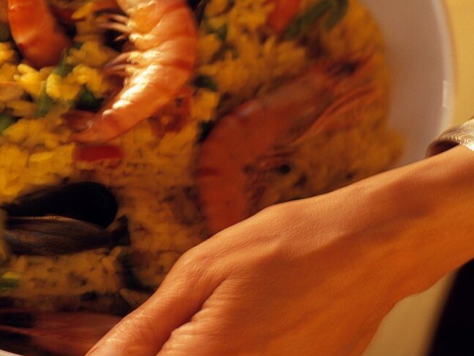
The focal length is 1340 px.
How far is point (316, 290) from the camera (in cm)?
56.7
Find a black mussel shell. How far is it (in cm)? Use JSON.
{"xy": [54, 235], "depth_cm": 62.1}
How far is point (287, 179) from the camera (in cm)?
68.7
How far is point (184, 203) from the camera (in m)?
0.66
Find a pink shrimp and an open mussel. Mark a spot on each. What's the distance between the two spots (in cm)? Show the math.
Pink shrimp: at (144, 21), depth ≈ 66.5 cm
Open mussel: at (63, 221), depth ≈ 61.9 cm
Difference across the image ≈ 10.0 cm
Depth difference = 66.5 - 61.9 = 4.6 cm
Distance = sqrt(difference across the image^2 + depth difference^2) = sqrt(10.0^2 + 4.6^2) = 11.0 cm
